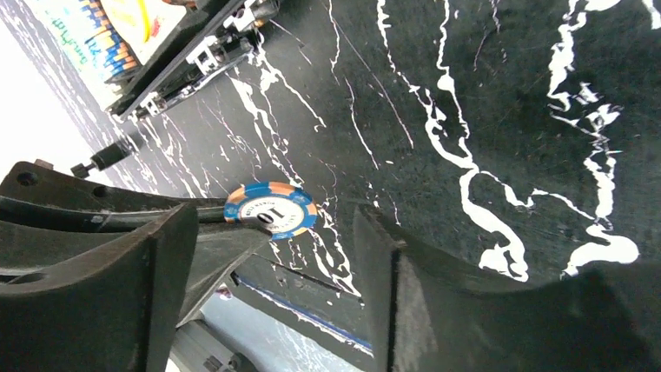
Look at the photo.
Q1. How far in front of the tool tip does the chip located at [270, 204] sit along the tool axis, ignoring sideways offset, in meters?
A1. 0.006 m

